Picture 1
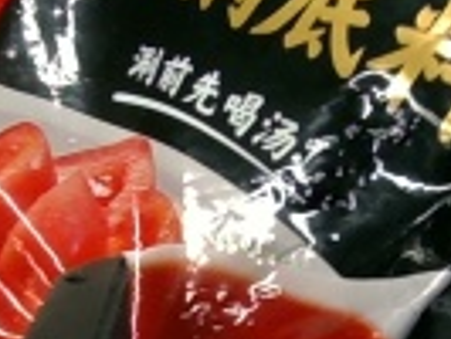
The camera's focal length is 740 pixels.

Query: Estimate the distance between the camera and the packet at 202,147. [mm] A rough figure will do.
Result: 111 mm
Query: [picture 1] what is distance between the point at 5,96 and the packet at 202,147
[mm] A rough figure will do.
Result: 41 mm
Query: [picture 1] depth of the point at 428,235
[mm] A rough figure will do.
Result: 91 mm
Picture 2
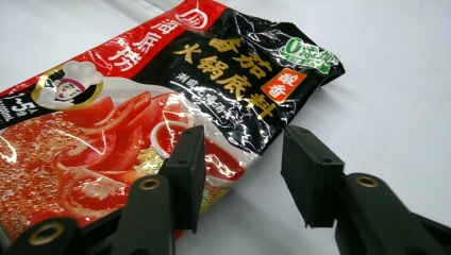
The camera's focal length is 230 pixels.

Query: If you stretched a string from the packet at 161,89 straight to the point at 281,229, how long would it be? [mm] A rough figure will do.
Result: 105 mm
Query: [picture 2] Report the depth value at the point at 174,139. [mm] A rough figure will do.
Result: 116 mm
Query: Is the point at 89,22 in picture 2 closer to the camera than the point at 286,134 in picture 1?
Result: No
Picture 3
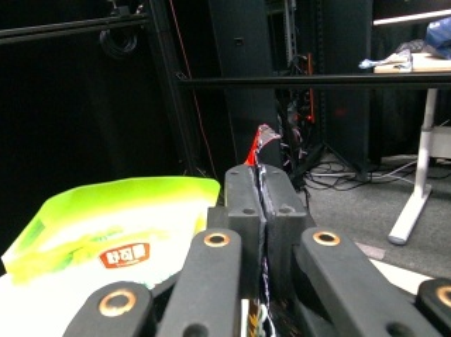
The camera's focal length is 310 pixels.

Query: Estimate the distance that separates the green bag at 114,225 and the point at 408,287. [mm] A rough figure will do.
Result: 336 mm
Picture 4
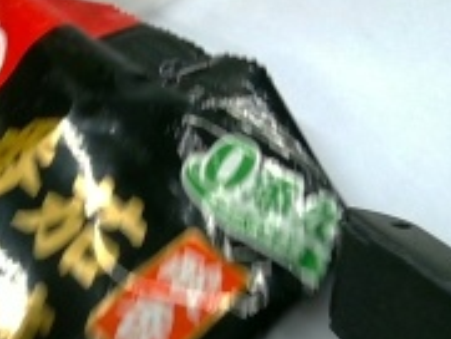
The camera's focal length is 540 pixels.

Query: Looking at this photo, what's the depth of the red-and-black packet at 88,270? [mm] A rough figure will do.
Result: 112 mm
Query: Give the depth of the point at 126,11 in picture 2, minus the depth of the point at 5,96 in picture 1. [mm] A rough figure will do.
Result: 124 mm
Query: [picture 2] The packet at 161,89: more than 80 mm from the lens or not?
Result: Yes
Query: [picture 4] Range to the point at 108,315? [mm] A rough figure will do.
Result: 108 mm
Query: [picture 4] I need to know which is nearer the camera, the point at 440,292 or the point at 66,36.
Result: The point at 440,292
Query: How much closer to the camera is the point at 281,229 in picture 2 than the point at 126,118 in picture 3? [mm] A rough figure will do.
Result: 1191 mm
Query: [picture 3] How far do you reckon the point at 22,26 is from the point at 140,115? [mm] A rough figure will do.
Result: 522 mm
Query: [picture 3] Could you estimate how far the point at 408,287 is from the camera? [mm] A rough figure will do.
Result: 354 mm
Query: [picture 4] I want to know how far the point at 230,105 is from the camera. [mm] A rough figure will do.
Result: 138 mm
